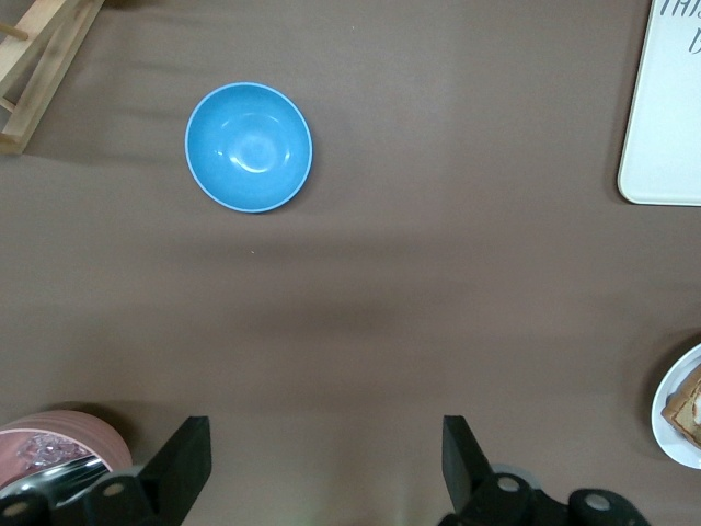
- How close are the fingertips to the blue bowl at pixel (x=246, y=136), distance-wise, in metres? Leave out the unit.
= 0.401
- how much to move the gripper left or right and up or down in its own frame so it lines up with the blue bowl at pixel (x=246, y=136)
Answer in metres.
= 0.113 to the left; 0.184 up
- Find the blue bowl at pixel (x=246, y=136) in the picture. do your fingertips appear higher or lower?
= lower
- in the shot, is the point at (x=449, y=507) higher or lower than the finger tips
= lower
